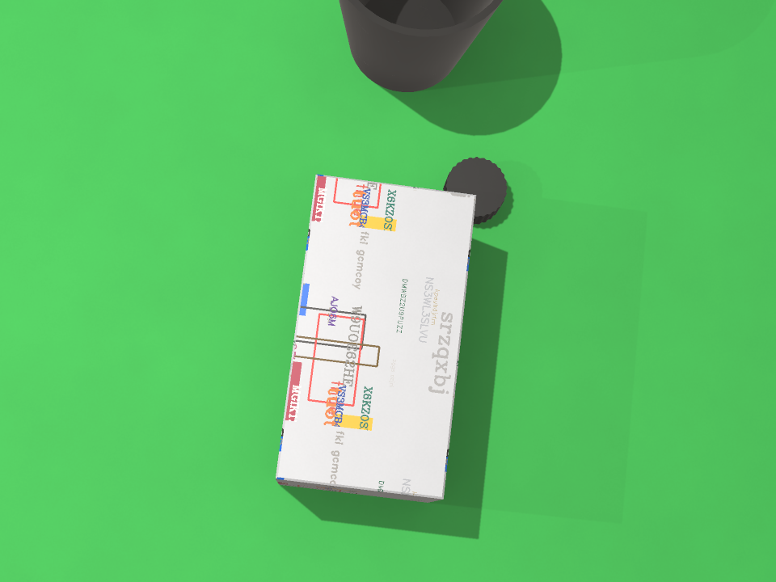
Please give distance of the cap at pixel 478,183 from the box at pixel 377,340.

roughly 108 millimetres

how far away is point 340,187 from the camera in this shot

I'd say 532 millimetres.

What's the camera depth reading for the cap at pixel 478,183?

It's roughly 591 millimetres from the lens.

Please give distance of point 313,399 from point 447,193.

About 101 millimetres apart.

